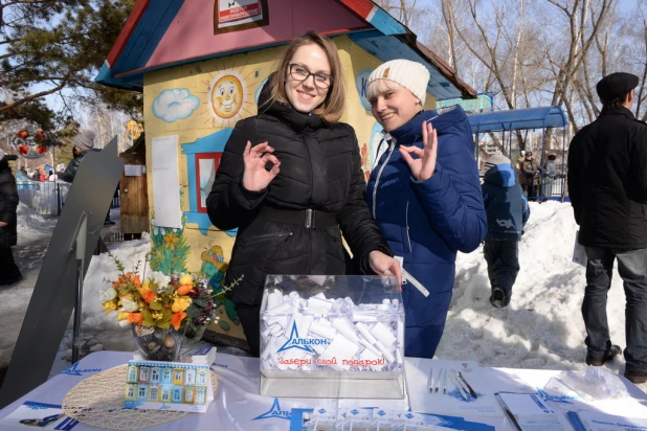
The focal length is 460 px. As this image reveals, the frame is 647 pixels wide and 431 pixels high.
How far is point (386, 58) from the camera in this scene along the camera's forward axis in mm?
4324

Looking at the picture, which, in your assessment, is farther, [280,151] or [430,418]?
[280,151]

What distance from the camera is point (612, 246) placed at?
3.50 metres

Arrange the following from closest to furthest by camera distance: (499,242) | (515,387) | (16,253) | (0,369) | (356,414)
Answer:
(356,414) → (515,387) → (0,369) → (499,242) → (16,253)

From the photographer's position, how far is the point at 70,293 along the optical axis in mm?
2504

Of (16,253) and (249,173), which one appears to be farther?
(16,253)

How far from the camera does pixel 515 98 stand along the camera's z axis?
2827 cm

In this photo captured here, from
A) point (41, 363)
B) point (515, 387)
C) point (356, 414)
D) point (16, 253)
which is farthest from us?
point (16, 253)

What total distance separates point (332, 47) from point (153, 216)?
391cm

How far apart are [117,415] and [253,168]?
0.91m

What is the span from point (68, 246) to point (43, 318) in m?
0.41

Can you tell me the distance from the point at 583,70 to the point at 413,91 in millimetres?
26095

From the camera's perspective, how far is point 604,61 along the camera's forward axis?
931 inches

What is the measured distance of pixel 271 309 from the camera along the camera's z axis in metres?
1.40

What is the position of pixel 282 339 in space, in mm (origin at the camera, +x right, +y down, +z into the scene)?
(-121, 364, 1361)

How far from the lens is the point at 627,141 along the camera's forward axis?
3.42 metres

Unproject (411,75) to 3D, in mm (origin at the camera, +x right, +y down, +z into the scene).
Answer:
(396, -625, 2074)

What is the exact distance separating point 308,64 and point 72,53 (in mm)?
11933

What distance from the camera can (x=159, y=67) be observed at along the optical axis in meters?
4.87

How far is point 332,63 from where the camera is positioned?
199 cm

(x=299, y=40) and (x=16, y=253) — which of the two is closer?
(x=299, y=40)

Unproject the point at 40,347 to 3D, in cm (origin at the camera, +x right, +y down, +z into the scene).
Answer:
(-153, 71, 250)

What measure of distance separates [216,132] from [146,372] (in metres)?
3.44
